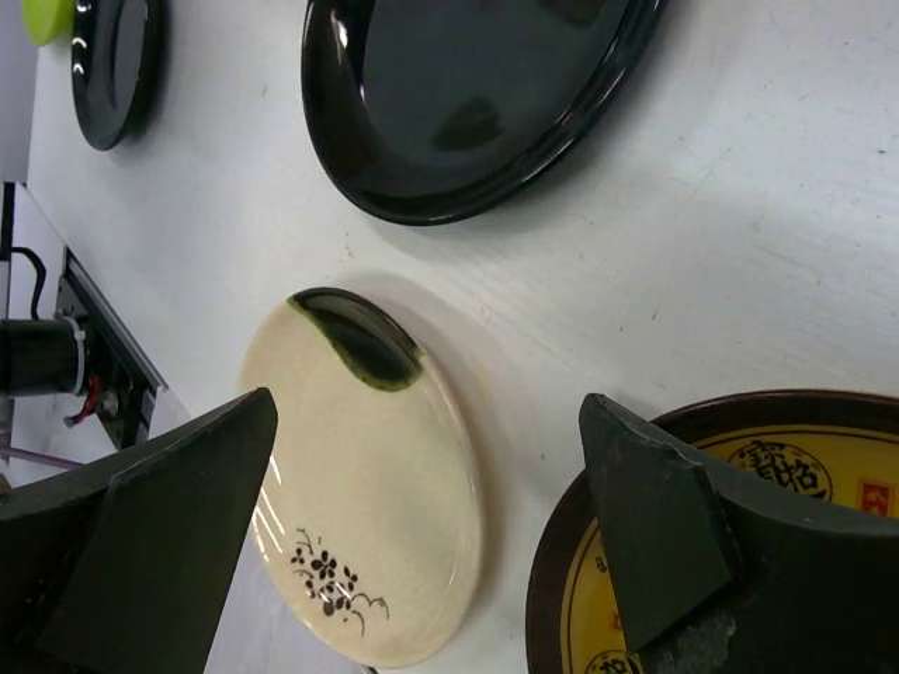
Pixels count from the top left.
Q1. How far forward until the jaws are level with the cream plate at pixel (370, 518)?
A1. 10 mm.

Q2. How far laterally do the gripper fingers have to travel to be aligned with the gold-patterned plate at pixel (822, 443)?
A2. 86 mm right.

Q3. Is the target, the cream plate at pixel (370, 518), left or right of where the fingers are?
A3. Left.

